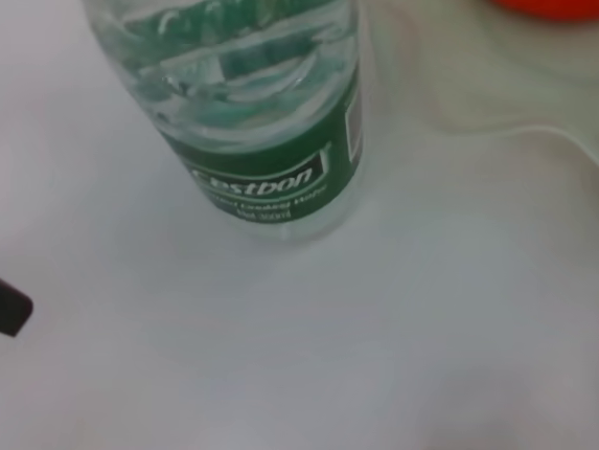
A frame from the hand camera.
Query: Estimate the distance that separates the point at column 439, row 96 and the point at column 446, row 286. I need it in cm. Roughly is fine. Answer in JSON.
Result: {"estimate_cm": 8}
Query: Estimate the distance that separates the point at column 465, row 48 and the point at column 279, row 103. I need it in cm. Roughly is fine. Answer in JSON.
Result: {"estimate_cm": 14}
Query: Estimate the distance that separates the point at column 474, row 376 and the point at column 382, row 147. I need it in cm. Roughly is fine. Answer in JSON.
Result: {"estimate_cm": 9}
